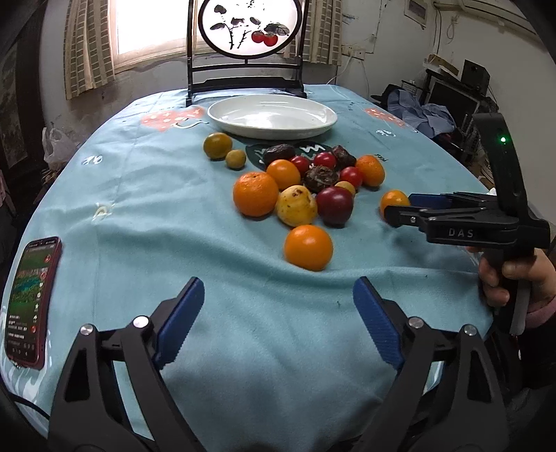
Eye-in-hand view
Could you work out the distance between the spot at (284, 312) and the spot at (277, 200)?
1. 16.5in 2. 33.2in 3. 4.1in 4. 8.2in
3. 4.1in
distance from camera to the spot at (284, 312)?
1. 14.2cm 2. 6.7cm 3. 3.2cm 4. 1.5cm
1. 14.2cm
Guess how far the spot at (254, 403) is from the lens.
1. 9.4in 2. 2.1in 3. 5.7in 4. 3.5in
4. 3.5in
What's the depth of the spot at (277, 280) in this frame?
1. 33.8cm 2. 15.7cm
2. 15.7cm
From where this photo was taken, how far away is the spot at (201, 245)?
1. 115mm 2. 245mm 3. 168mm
3. 168mm
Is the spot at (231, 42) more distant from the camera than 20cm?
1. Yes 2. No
1. Yes
